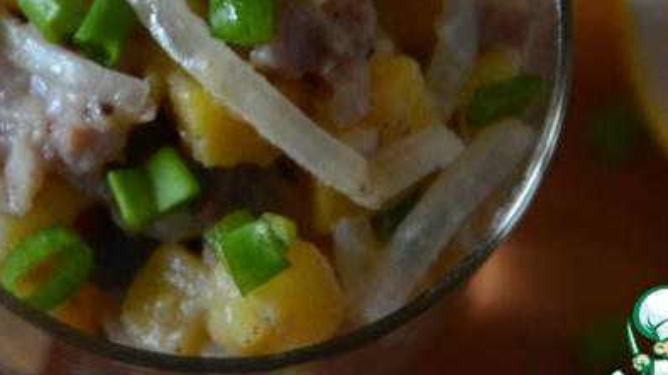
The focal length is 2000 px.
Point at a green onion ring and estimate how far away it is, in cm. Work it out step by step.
Location: (60, 271)
Edge pixels: (5, 289), (88, 244)
Size in pixels = √((88 - 5)² + (289 - 244)²) = 94 px
Real size ≈ 1.1 cm
Distance from the camera = focal length · real size / size in pixels = 2000 · 1.1 / 94 = 23.4 cm
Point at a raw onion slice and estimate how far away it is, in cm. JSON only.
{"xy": [235, 75], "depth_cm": 22.2}
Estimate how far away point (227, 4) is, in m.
0.223
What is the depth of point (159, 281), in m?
0.229
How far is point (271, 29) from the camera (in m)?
0.223
